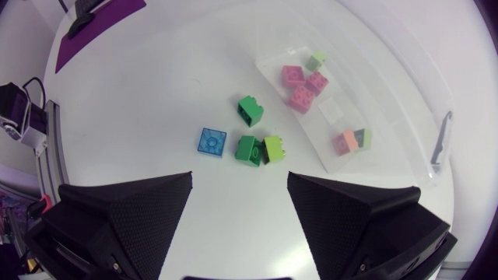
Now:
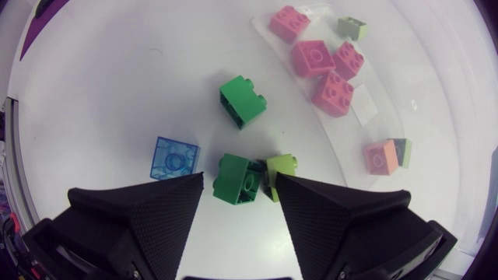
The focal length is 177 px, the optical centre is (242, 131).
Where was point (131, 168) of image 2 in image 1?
[179, 150]
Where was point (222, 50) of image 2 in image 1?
[236, 81]
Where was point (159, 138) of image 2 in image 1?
[204, 128]
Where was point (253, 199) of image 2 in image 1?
[258, 165]
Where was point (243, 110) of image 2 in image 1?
[251, 112]
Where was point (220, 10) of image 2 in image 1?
[234, 54]
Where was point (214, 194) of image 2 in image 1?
[235, 158]
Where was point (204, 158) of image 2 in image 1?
[228, 141]
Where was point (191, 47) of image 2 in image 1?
[217, 78]
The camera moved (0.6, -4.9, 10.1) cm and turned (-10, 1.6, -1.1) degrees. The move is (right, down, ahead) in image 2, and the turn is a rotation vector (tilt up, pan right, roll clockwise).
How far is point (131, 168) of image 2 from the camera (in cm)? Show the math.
Same point in image 1: (179, 150)
Lens distortion: too large to triangulate
Depth: about 13.5 cm
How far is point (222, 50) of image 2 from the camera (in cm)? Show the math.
Same point in image 1: (236, 81)
Lens distortion: too large to triangulate
Depth: about 15.9 cm
